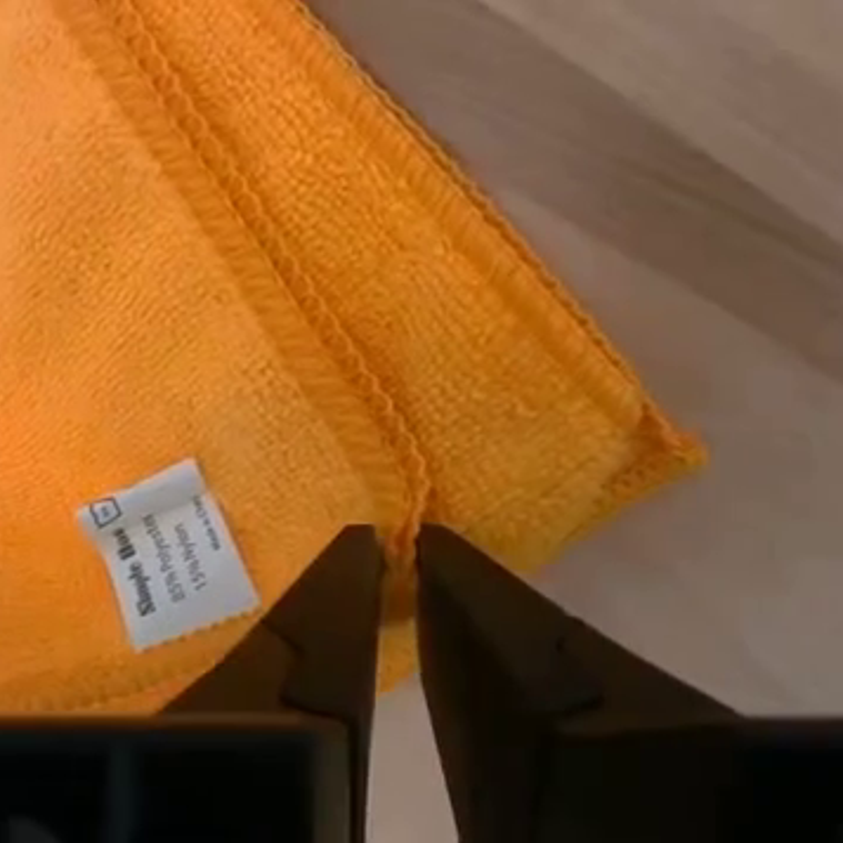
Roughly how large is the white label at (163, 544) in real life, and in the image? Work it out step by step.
Physical size ≈ 2.8 cm
Edges: (137, 482), (199, 630)
Apparent size = √((199 − 137)² + (630 − 482)²) = 160 px
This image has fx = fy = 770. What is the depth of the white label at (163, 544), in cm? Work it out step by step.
Depth = focal length × physical size / apparent size = 770 × 2.8 / 160 = 13.5 cm
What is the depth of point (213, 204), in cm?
12.3
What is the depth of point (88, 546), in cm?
13.9
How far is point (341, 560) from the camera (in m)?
0.091
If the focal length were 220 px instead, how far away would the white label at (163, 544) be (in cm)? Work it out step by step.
Depth = focal length × physical size / apparent size = 220 × 2.8 / 160 = 3.9 cm
